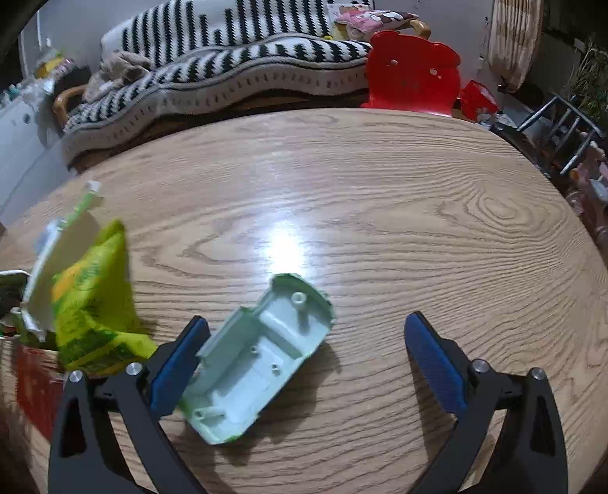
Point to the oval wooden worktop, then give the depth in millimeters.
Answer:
(385, 190), 176 millimeters

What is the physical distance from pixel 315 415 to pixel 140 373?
0.076 m

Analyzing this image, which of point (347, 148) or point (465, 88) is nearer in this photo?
point (347, 148)

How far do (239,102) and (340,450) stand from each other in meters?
0.903

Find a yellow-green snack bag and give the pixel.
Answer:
[95,303]

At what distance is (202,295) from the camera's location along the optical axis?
0.128 m

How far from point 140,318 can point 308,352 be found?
0.107m

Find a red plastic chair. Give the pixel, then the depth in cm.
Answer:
(412, 76), 60.0 cm

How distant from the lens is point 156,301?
126mm

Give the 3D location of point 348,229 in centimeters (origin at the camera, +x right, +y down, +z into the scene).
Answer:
(2.9, -1.1, 15.4)

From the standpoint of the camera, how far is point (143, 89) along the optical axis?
580 millimetres

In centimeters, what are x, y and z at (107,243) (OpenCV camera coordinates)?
(-9.9, -0.2, 9.1)

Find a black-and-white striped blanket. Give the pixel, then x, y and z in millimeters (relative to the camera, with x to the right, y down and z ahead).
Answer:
(228, 61), at (-260, -635, 608)

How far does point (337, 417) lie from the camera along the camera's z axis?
8.9cm

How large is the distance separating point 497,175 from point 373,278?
0.712ft

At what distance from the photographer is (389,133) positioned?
237 mm

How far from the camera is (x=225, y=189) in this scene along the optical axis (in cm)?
18.4

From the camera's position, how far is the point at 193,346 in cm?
8.5

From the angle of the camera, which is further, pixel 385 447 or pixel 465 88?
pixel 465 88

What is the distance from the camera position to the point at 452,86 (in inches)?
22.05

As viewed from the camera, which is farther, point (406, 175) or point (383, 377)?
point (406, 175)

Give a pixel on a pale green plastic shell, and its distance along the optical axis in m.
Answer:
(263, 362), 0.089 m
